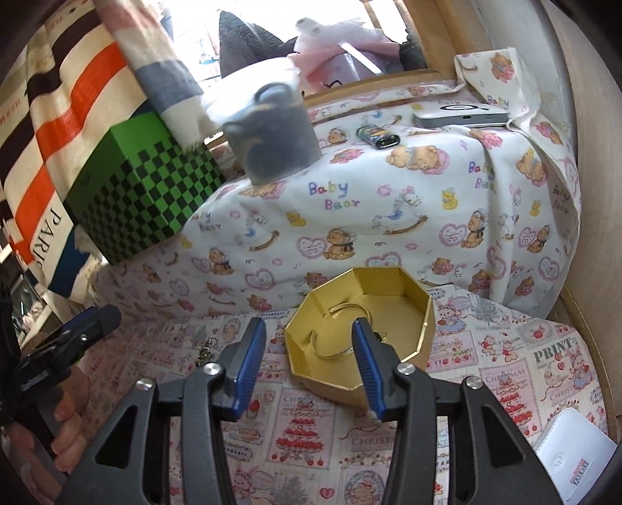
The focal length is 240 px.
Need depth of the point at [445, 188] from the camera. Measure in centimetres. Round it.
about 16 centimetres
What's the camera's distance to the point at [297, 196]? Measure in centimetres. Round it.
about 18 centimetres
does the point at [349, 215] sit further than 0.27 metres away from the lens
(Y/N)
N
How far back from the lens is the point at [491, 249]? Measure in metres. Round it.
about 0.18 metres
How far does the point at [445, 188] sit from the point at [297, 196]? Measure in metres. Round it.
about 0.12 metres
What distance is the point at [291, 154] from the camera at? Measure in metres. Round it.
about 0.19 metres
